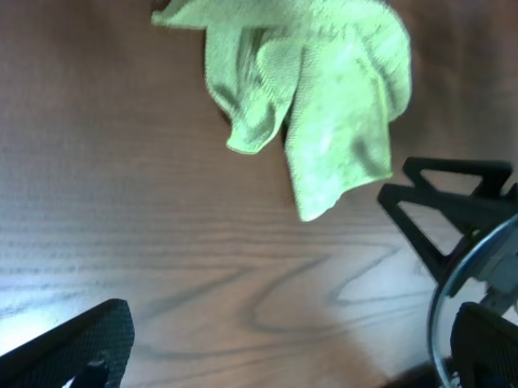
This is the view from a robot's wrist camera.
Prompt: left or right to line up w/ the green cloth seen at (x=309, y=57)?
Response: right

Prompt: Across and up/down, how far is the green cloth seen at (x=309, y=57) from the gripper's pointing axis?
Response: right by 1.3 centimetres, up by 5.3 centimetres

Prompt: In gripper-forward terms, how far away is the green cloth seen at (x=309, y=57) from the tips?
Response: 16.8 centimetres

